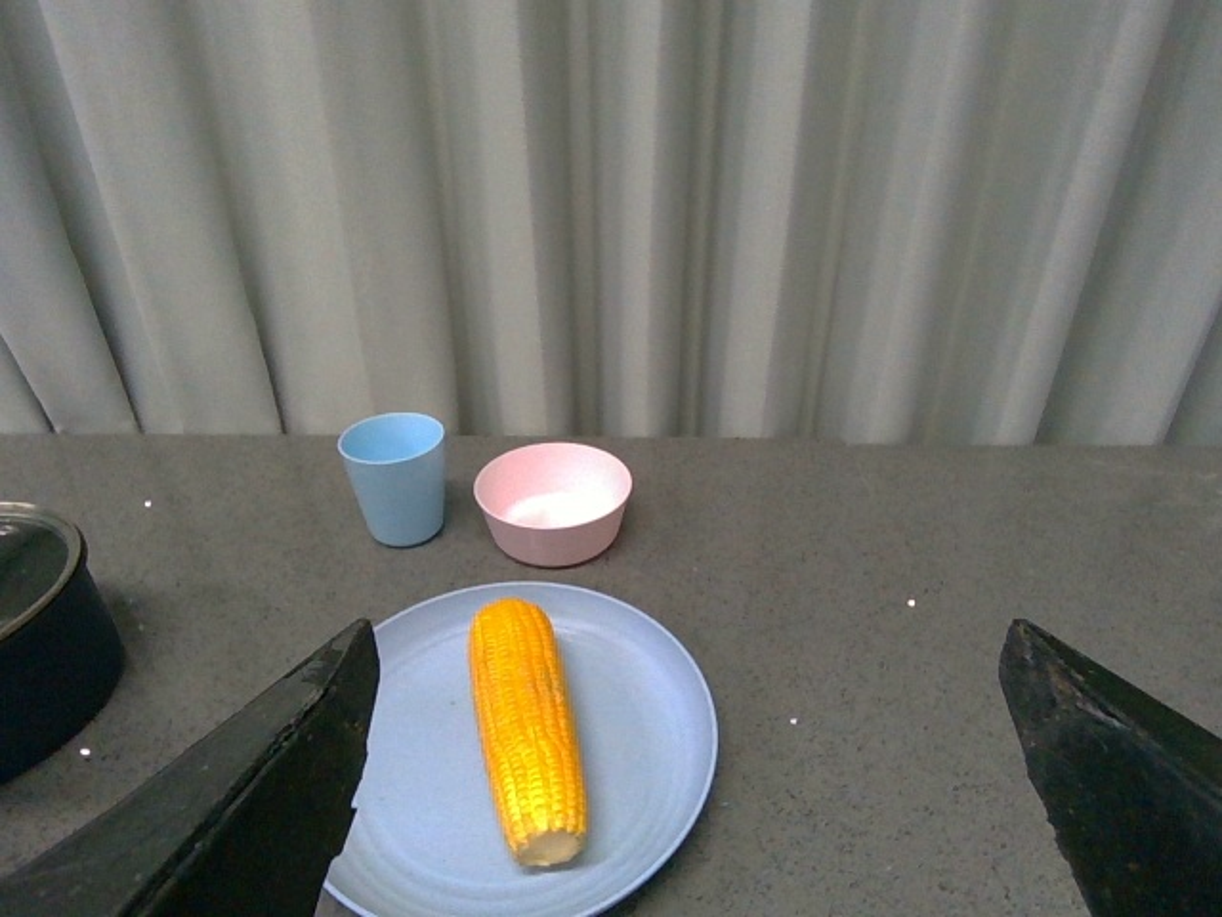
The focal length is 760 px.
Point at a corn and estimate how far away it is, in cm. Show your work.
Pixel: (524, 726)
Edges: (482, 741), (576, 723)
Span in pixels = sqrt((576 - 482)^2 + (741 - 723)^2) = 96 px
True span ≈ 4.8 cm
Depth = focal length * true span / span in pixels = 760 * 4.8 / 96 = 38.0 cm
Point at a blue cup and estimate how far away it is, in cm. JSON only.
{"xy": [396, 476], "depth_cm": 54.0}
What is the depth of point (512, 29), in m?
0.556
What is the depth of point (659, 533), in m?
0.600
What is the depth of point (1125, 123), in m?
0.576
